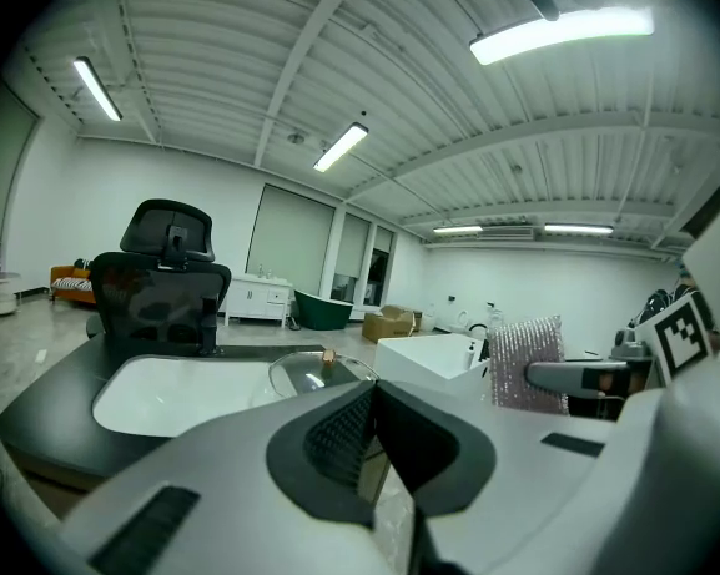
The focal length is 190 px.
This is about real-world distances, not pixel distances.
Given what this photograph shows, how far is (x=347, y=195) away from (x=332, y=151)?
1.84 meters

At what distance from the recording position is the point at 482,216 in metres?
3.13

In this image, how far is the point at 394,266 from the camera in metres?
5.03

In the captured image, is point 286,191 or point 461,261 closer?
point 286,191

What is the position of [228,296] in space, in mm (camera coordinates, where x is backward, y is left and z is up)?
(-2597, 2010, -129)

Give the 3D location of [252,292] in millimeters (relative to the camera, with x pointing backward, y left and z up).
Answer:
(-2783, 1696, -76)

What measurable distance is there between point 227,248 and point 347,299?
2.85 metres

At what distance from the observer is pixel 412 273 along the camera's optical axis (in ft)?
17.73

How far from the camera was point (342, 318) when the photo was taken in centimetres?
372.3

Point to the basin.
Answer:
(187,393)

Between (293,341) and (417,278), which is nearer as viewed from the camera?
(293,341)

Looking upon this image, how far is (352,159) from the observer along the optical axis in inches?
103.88

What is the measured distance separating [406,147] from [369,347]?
3012 mm

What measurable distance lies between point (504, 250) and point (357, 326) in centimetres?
405.1

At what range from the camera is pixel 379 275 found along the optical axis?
5.09 meters

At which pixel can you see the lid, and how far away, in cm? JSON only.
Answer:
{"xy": [316, 374], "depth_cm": 49.5}

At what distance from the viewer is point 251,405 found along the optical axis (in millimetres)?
348

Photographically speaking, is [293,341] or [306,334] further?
[306,334]

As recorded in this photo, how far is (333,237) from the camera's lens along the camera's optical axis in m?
4.04
